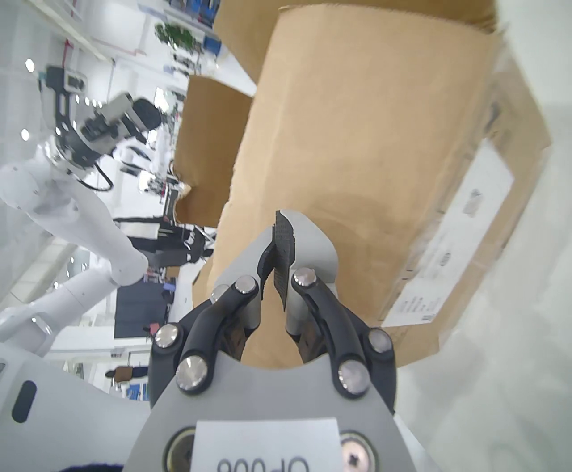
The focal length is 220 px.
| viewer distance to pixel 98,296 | 517 millimeters |
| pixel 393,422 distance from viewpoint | 49 millimeters |
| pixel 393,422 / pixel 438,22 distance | 169 millimeters |
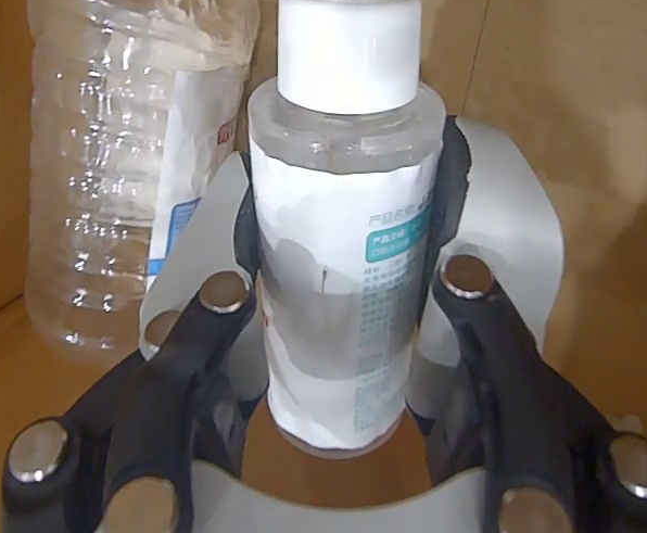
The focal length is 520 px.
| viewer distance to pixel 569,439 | 76 millimeters |
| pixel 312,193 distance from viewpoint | 94 millimeters |
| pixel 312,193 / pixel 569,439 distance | 56 millimeters |
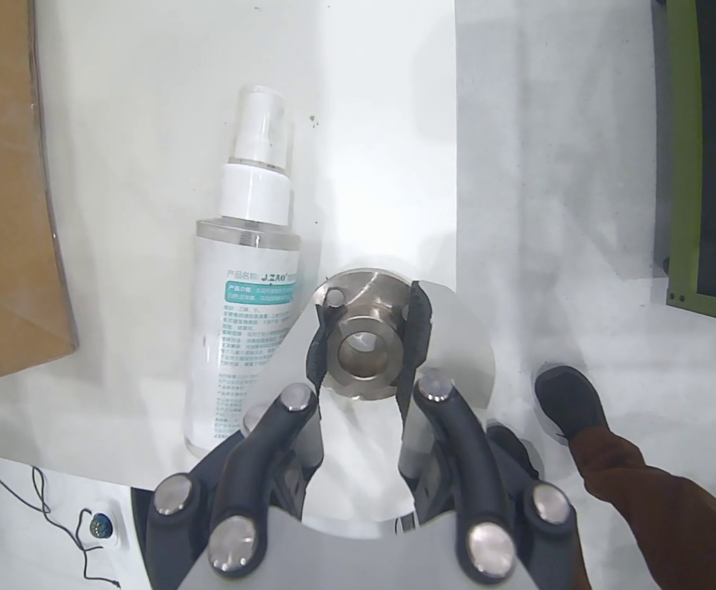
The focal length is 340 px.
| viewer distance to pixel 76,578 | 1176 millimeters |
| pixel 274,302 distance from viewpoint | 128 millimeters |
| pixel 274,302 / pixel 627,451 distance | 731 millimeters |
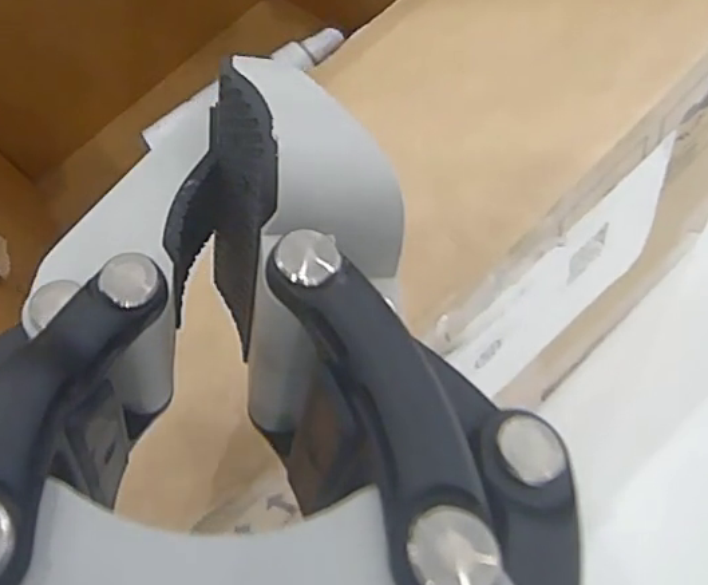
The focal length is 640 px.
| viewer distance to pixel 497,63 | 194 millimeters |
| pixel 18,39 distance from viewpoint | 324 millimeters |
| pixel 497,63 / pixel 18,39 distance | 280 millimeters |
